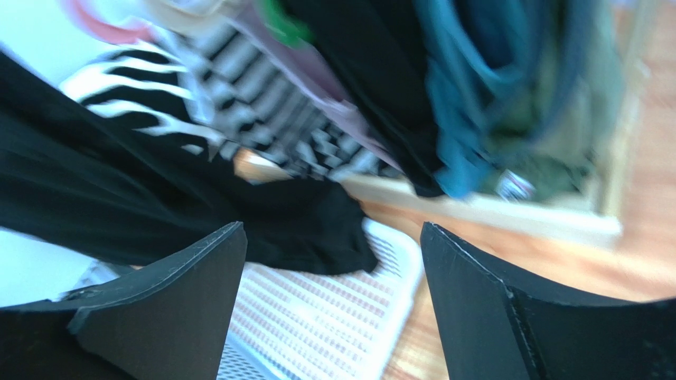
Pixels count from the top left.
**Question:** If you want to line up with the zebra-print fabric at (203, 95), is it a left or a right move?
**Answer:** Left.

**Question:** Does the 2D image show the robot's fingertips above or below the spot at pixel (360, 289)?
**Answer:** Above.

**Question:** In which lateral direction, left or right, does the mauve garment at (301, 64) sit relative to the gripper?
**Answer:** Left.

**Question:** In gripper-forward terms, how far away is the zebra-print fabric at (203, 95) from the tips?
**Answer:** 21.5 cm.

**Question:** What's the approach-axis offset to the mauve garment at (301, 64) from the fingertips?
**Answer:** 19.5 cm.

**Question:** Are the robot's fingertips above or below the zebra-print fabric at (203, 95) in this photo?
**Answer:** Below.

